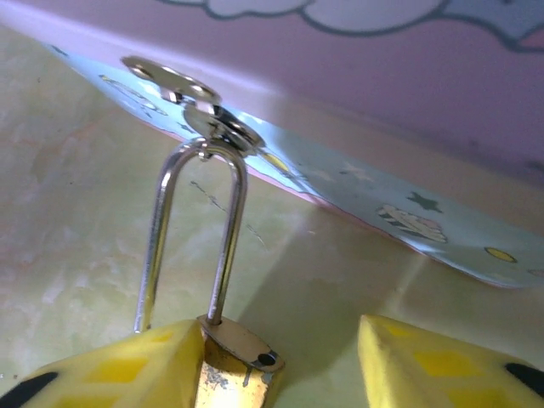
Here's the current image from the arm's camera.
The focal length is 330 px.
between the spot at <298, 54> and the padlock at <234, 371> which is further from camera
the padlock at <234, 371>

Okay, the spot at <82, 210> versus the spot at <330, 327>: which one's closer to the camera?
the spot at <330, 327>

the depth at the spot at <22, 216> in cm?
16 cm

